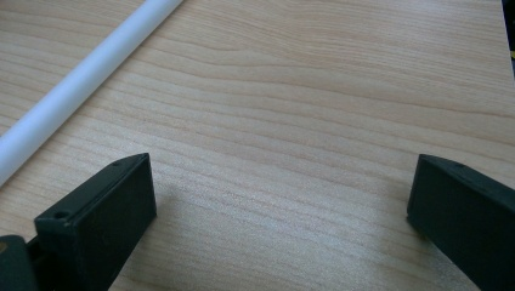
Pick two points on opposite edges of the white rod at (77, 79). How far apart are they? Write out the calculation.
Actual span ≈ 1.4 cm
Edge pixels: (69, 71), (91, 93)
Span in the image = sqrt((91 - 69)^2 + (93 - 71)^2) = 31 px
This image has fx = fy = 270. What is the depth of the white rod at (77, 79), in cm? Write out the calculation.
Distance from the camera = focal length * actual span / span in the image = 270 * 1.4 / 31 = 12.2 cm
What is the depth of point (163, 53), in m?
0.137
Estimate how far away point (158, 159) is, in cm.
11.1
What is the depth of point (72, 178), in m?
0.108
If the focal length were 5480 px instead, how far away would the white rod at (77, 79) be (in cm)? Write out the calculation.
Distance from the camera = focal length * actual span / span in the image = 5480 * 1.4 / 31 = 247.5 cm
